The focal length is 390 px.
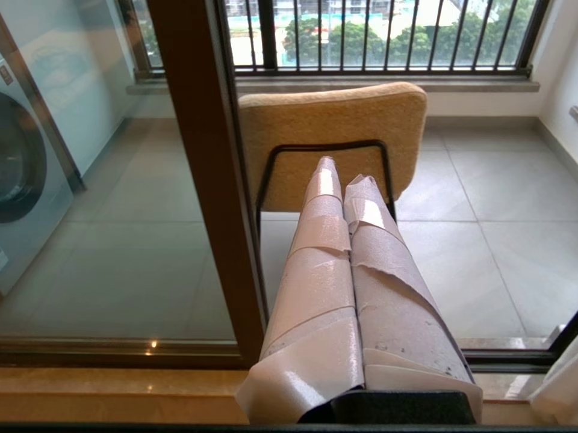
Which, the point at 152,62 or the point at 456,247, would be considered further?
the point at 456,247

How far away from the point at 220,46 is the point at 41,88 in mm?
313

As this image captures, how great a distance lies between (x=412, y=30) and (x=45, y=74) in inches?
78.63

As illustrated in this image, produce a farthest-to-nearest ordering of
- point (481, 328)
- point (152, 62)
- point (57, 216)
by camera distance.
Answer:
1. point (481, 328)
2. point (57, 216)
3. point (152, 62)

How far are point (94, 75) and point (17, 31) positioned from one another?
115 millimetres

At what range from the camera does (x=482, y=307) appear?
1.446 metres

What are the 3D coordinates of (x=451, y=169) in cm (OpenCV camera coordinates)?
(85.7, -24.2, 199.7)

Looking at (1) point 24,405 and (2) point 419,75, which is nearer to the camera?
(1) point 24,405

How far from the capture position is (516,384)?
3.885 ft

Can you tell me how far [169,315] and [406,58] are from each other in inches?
76.40

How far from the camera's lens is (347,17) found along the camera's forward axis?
211.3 cm

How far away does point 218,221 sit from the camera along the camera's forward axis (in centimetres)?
83.3

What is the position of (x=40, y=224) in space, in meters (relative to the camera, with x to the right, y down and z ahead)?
(-0.557, 0.019, 0.893)

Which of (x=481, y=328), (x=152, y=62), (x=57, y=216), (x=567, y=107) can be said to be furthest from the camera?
(x=567, y=107)

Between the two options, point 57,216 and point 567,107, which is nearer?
point 57,216

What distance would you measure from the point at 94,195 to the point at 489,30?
2190mm

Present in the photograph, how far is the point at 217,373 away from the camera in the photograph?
1231mm

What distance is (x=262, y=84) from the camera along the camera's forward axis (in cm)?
229.3

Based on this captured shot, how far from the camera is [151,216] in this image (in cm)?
86.3

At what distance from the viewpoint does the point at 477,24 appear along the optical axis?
206.0 cm

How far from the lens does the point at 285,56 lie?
7.570ft

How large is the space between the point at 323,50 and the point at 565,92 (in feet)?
4.402

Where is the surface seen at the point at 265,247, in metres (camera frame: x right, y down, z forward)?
(-0.098, 0.139, 1.713)
